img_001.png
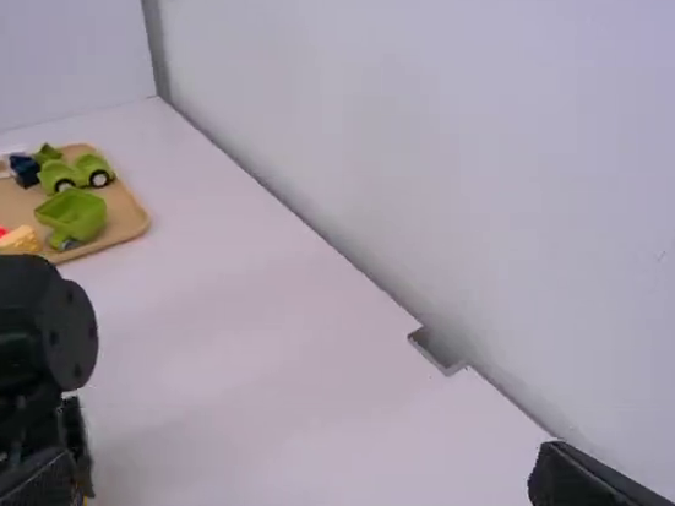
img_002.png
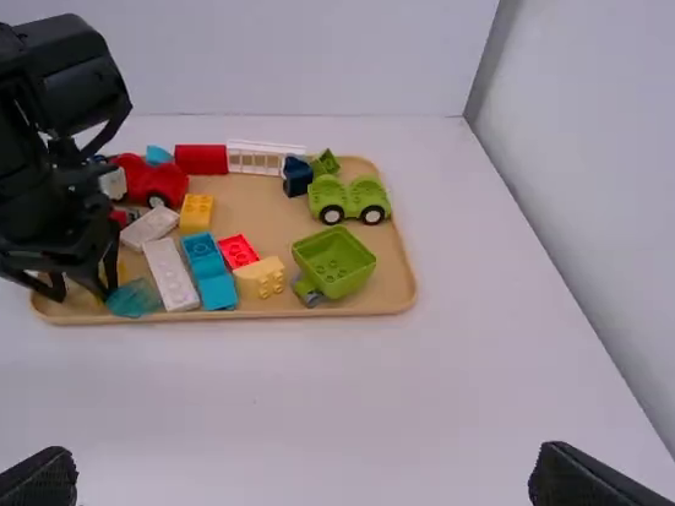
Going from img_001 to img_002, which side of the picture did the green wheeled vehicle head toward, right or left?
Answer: right
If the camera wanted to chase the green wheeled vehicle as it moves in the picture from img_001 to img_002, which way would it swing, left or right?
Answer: right
